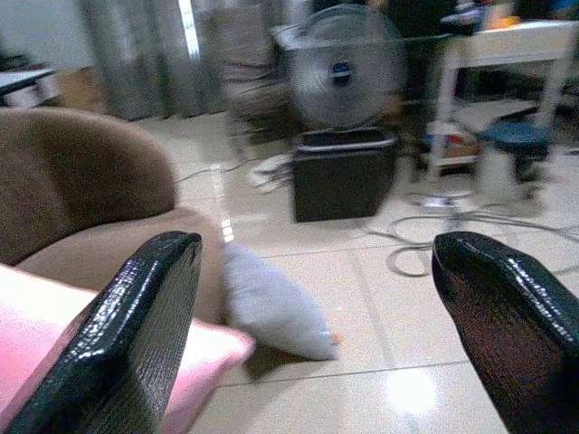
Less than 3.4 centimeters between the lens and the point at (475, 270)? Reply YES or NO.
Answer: NO
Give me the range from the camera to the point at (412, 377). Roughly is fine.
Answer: 97 centimeters
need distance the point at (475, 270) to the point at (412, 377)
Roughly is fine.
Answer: 102 centimeters
